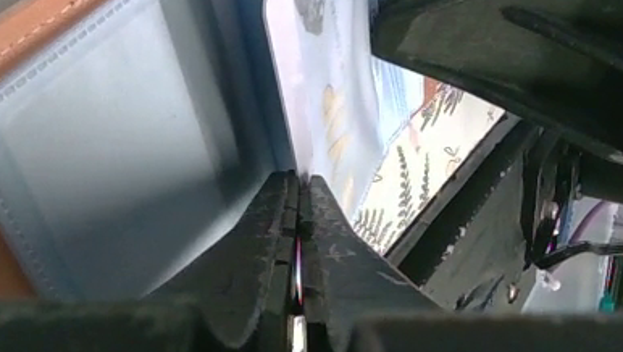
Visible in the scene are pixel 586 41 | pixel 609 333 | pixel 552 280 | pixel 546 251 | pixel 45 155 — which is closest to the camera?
pixel 609 333

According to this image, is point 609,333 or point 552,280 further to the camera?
point 552,280

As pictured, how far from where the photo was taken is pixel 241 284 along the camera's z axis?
87mm

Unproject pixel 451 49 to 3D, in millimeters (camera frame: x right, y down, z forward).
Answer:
(36, -33, 176)

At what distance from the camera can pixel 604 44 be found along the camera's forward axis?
0.175 meters

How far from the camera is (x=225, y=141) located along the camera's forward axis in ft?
0.457

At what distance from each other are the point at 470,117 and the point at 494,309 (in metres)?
0.128

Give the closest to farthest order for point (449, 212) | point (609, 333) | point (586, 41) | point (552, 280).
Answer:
point (609, 333) → point (586, 41) → point (449, 212) → point (552, 280)

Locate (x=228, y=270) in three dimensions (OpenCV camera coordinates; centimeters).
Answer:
(-1.1, 1.2, 9.3)

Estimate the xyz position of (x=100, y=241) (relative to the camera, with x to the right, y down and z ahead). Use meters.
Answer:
(-0.035, 0.011, 0.116)

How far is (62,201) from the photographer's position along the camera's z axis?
10.7cm

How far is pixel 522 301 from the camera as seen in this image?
43.8 cm

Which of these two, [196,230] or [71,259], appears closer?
[71,259]

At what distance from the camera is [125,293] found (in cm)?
12.3

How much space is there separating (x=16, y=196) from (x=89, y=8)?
0.099 feet

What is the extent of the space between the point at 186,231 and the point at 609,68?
11.9cm

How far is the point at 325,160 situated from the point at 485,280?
0.750ft

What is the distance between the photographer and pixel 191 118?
0.129m

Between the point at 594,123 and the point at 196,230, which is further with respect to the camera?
the point at 594,123

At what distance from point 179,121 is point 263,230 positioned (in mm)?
31

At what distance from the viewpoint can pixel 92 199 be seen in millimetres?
112

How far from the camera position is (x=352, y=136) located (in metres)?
0.178

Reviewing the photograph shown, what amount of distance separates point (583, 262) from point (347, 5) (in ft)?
1.846
